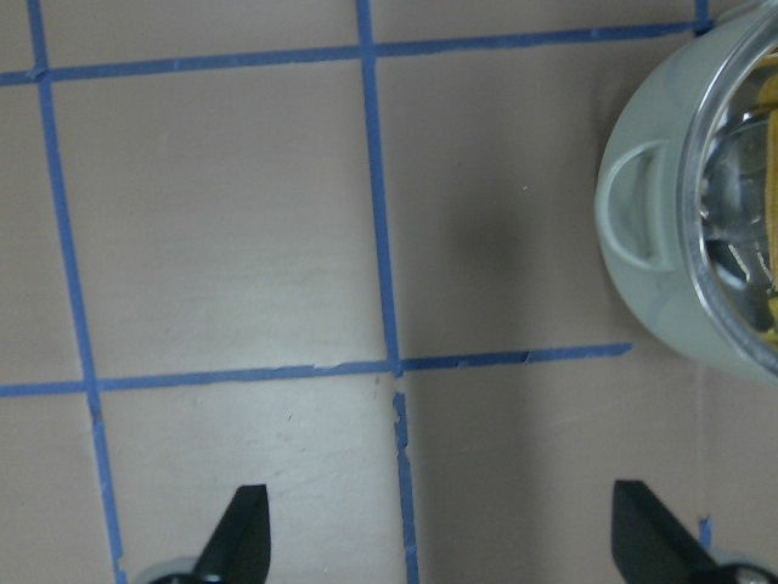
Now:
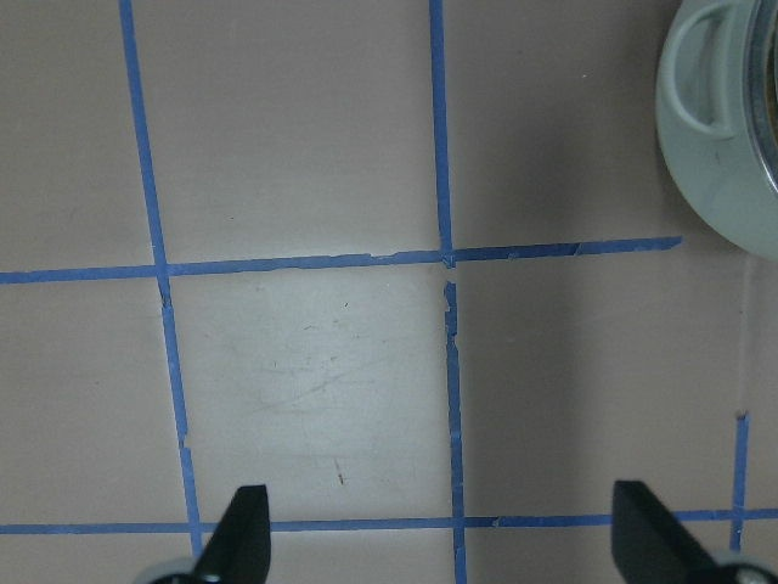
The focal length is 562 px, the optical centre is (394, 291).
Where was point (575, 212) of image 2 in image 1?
[524, 319]
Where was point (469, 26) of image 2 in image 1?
[410, 135]
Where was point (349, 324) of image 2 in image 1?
[293, 438]
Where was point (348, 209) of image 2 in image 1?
[289, 320]
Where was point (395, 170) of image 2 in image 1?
[338, 280]
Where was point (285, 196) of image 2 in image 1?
[222, 307]
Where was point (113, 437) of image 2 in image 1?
[41, 562]
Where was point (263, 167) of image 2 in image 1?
[198, 278]
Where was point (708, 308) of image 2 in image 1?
[662, 413]
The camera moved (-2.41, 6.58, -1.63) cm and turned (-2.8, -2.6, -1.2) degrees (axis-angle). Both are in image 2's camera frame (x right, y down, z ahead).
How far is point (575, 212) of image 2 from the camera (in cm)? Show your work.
Same point in image 1: (524, 319)
Lens distortion: small
Without the rotation = (524, 319) rotated by (2.8, 2.6, 1.2) degrees = (551, 295)
Shift in y = 295 - 212 = 83 px
Pixels from centre = 295 - 291 = 4 px
Depth = (focal length * move down - pixels from centre * move ahead) / shift = (562 * 6.58 - 4 * (-1.63)) / 83 = (3697.96 - (-6.52)) / 83 = 3704.48 / 83 = 44.6 cm
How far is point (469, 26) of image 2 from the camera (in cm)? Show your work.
Same point in image 1: (410, 135)
Lens distortion: small
Without the rotation = (410, 135) rotated by (2.8, 2.6, 1.2) degrees = (440, 105)
Shift in y = 105 - 26 = 79 px
Pixels from centre = 105 - 291 = -186 px
Depth = (focal length * move down - pixels from centre * move ahead) / shift = (562 * 6.58 - (-186) * (-1.63)) / 79 = (3697.96 - 303.18) / 79 = 3394.78 / 79 = 43.0 cm
